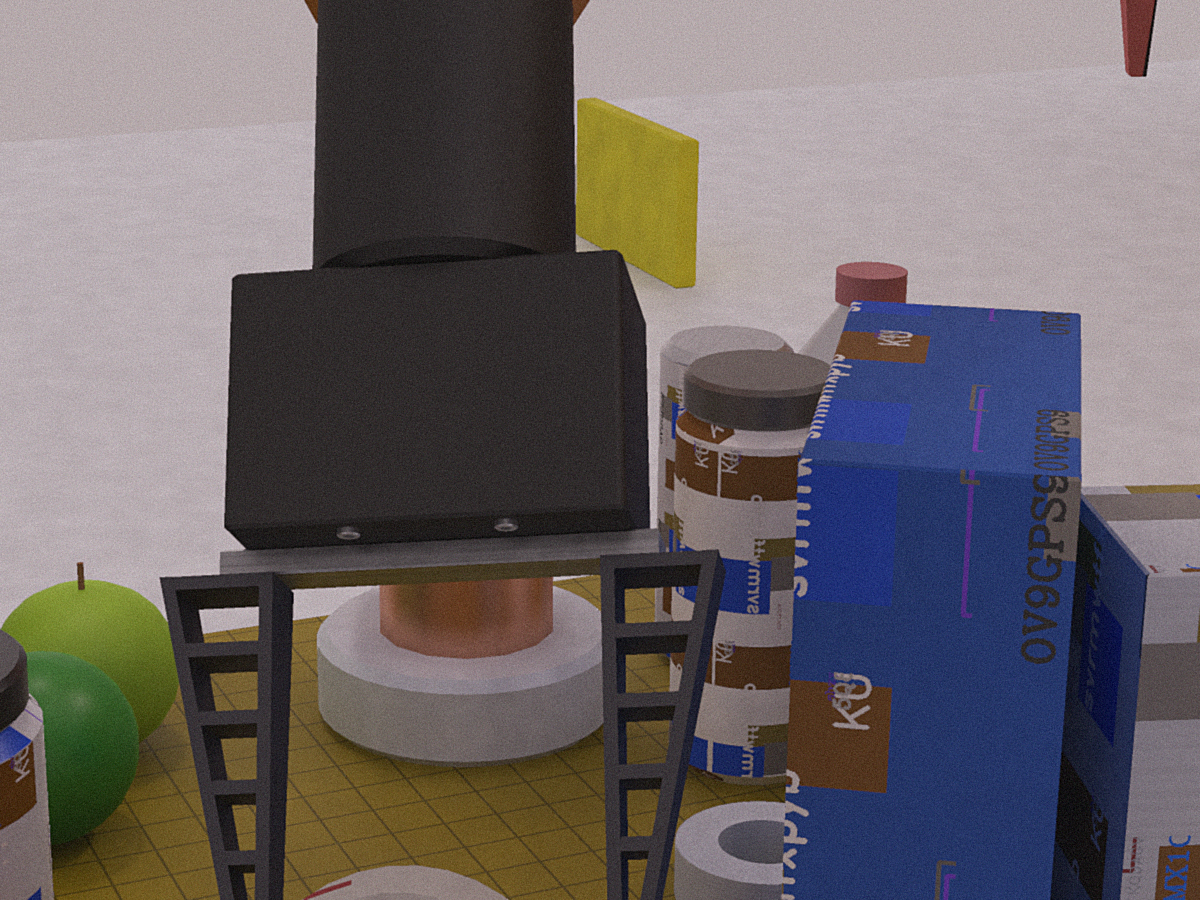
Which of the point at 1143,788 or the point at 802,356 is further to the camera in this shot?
the point at 802,356

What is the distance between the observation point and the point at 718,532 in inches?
35.55

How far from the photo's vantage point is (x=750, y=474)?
2.928 feet

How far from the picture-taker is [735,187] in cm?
498.9

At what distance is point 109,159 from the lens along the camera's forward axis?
5163 millimetres

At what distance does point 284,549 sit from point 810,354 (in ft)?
1.777

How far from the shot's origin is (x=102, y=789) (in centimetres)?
86.1

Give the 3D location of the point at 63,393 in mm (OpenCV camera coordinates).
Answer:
(-763, -80, 3632)

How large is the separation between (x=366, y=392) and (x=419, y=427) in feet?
0.047

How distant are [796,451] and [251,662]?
0.368 m

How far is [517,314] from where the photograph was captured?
547mm

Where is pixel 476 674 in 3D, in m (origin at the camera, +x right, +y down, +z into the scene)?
(-0.046, 0.083, 0.942)

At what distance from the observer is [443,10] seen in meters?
0.565

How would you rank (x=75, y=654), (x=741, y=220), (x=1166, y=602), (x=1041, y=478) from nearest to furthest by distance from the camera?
(x=1041, y=478), (x=1166, y=602), (x=75, y=654), (x=741, y=220)

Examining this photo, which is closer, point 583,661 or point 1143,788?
point 1143,788

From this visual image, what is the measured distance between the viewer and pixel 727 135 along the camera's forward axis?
5483 millimetres

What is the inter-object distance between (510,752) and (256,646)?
40.4cm
